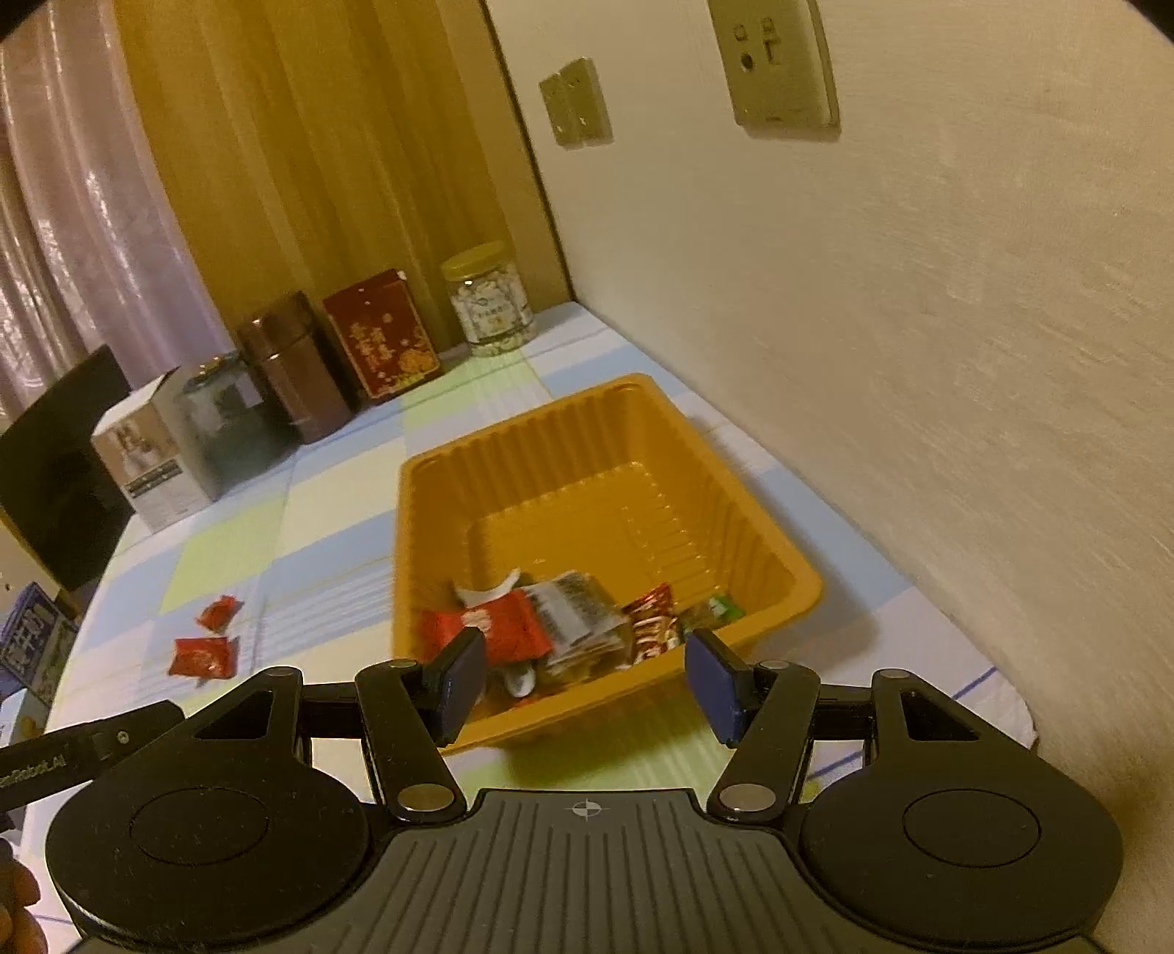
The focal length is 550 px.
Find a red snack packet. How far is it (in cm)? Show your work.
Position in the image: (515, 637)
Endpoints: (479, 606), (493, 665)
Size in pixels = √((493 − 479)² + (665 − 606)²) = 61 px
Actual size ≈ 3.4 cm
Depth = focal length × actual size / size in pixels = 550 × 3.4 / 61 = 30.7 cm
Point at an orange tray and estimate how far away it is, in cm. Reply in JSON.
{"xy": [601, 481], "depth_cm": 45.0}
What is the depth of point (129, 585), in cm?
55.8
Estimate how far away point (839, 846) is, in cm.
4.6
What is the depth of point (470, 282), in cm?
66.2
